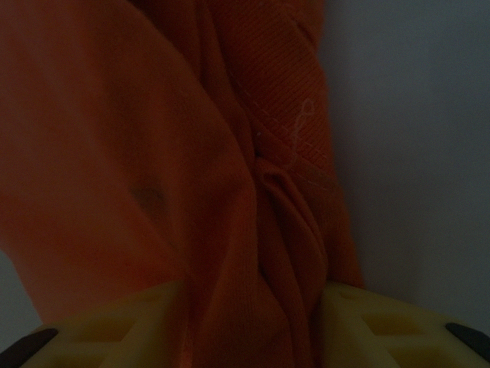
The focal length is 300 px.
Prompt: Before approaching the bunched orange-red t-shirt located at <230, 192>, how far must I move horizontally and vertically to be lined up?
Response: Left by 5 millimetres, up by 37 millimetres

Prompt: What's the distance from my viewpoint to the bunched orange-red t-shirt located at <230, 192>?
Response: Around 75 millimetres

